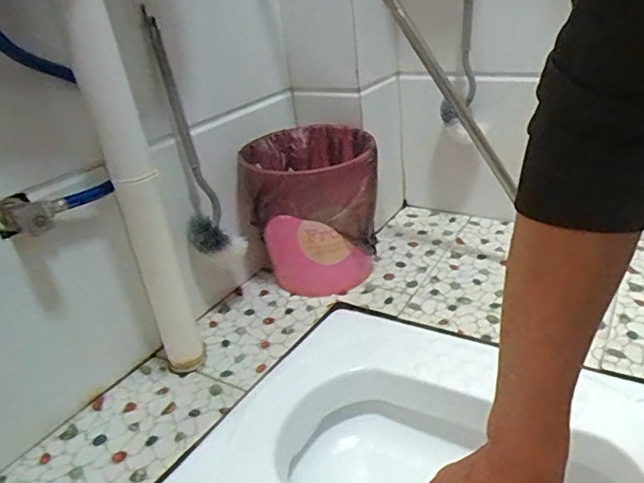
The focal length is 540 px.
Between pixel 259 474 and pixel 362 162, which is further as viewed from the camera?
pixel 362 162

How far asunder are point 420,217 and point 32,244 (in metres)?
0.723

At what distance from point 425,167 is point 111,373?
703 mm

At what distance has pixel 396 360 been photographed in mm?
762

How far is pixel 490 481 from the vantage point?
36.9 cm

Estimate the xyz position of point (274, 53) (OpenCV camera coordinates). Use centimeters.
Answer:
(-9.7, -39.0, 112.8)

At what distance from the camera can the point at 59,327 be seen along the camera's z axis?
716mm

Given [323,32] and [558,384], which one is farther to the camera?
[323,32]

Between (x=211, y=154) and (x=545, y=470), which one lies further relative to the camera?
(x=211, y=154)

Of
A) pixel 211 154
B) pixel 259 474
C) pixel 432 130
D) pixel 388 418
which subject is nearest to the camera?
pixel 259 474

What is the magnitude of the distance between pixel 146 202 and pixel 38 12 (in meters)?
0.268

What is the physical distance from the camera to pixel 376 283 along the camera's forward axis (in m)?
0.929

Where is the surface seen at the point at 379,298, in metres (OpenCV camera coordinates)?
(0.097, 0.095, 0.892)

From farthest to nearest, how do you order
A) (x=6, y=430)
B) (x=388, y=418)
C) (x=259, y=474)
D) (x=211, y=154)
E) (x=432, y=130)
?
(x=432, y=130)
(x=211, y=154)
(x=388, y=418)
(x=6, y=430)
(x=259, y=474)

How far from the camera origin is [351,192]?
839 mm

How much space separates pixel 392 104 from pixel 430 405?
0.575m

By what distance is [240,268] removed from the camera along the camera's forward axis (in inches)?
38.72

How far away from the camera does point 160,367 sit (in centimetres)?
79.6

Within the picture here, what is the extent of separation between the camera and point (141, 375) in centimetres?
79.0

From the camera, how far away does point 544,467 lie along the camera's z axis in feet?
1.129

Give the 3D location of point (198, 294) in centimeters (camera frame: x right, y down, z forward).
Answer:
(-21.2, 9.1, 95.2)

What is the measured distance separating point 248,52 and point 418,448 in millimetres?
789

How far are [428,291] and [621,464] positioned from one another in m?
0.379
